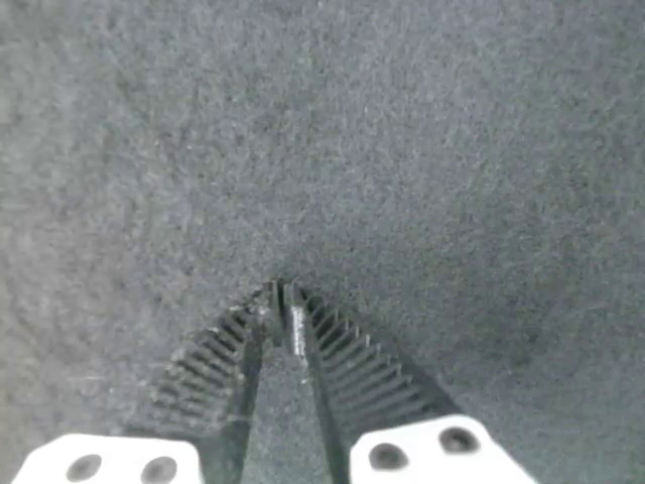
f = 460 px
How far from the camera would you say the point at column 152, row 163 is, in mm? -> about 107 millimeters
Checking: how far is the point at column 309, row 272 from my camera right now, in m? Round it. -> about 0.12 meters
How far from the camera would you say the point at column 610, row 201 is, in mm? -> about 113 millimeters
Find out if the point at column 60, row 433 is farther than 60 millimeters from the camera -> yes
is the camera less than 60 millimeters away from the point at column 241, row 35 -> no
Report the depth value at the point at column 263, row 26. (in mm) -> about 99 millimeters
